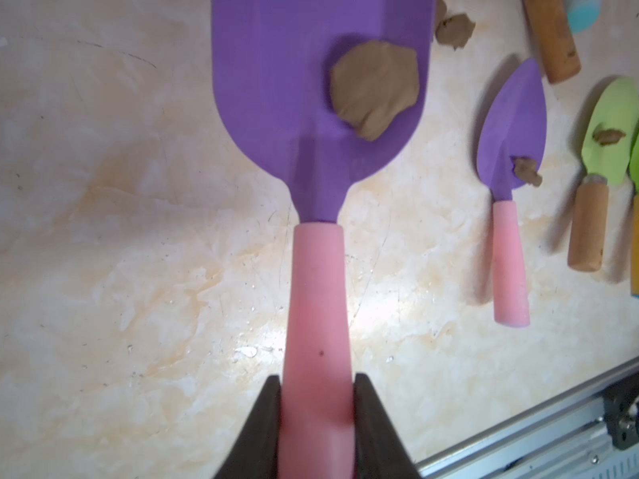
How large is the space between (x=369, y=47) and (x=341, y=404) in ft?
0.343

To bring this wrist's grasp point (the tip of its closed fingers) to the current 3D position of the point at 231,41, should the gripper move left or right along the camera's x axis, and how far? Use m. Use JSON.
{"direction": "left", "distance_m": 0.029}

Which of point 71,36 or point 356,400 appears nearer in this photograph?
point 356,400

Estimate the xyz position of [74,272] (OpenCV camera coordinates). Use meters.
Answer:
(-0.171, 0.021, 0.185)

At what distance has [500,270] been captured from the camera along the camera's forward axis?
0.239 m

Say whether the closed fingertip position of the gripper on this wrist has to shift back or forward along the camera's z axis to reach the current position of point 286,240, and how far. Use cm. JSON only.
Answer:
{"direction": "forward", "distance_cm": 12.1}

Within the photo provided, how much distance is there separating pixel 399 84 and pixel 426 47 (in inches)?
0.58

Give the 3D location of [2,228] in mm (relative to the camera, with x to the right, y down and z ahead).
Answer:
(-208, -7, 173)

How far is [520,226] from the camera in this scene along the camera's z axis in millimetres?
267

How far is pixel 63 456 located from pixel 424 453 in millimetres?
303

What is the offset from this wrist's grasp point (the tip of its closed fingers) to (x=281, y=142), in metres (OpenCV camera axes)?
(-0.013, -0.083, 0.003)

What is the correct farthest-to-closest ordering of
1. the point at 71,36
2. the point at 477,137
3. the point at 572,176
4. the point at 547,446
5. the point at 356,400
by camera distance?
the point at 547,446, the point at 572,176, the point at 477,137, the point at 71,36, the point at 356,400

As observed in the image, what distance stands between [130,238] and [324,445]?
0.627ft

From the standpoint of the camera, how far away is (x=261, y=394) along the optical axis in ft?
0.237

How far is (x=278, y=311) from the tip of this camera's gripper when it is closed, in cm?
13.0

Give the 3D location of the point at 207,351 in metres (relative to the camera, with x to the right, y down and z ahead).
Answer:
(-0.088, 0.083, 0.211)

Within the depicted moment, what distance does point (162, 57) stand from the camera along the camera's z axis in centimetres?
18.4

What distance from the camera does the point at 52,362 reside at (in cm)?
18.7

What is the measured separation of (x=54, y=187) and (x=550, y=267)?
16.96 inches

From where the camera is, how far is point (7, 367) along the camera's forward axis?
0.595 feet

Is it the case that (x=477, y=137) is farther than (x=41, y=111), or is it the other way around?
(x=477, y=137)

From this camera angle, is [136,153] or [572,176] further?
[572,176]

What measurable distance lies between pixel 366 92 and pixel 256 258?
15.0cm

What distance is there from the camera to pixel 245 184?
205 millimetres

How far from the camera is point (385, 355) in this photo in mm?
248

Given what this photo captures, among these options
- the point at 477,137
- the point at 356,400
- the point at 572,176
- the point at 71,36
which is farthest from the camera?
the point at 572,176

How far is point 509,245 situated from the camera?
23.8cm
